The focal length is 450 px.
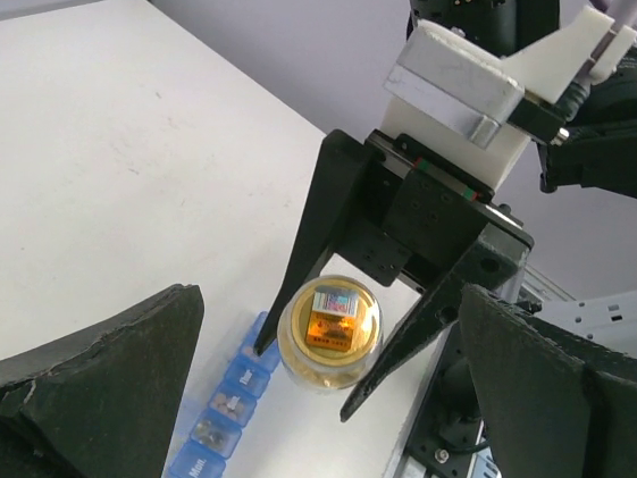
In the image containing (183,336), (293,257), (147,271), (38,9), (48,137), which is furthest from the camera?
(38,9)

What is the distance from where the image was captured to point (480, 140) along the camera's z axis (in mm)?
144

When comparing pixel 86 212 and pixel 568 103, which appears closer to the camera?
pixel 568 103

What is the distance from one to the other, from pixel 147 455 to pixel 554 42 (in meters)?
0.165

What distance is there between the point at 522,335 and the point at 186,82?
2.146 ft

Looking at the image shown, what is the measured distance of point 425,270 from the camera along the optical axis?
0.818 ft

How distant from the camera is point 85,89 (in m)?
0.567

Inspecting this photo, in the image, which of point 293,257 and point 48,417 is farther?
point 293,257

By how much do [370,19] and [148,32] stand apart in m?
0.342

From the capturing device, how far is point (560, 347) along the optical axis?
0.288 ft

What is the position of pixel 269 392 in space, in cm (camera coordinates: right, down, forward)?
(-4.7, 14.8, 43.0)

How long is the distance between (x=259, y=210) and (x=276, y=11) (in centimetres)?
34.0

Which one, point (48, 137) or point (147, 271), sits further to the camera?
point (48, 137)

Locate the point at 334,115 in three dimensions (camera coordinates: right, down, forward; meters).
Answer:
(0.026, -0.204, 0.735)

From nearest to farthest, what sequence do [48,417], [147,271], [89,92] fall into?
[48,417] < [147,271] < [89,92]

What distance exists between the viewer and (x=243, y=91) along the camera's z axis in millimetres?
692

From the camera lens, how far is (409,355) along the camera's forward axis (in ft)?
0.703

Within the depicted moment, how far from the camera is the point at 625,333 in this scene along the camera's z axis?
1.173 ft

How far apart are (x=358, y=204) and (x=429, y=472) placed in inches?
13.71

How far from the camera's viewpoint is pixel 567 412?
79 mm

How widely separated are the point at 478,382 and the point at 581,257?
651mm

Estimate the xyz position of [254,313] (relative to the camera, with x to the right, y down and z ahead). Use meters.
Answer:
(-0.067, 0.079, 0.473)

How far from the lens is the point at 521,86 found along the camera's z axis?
140 mm
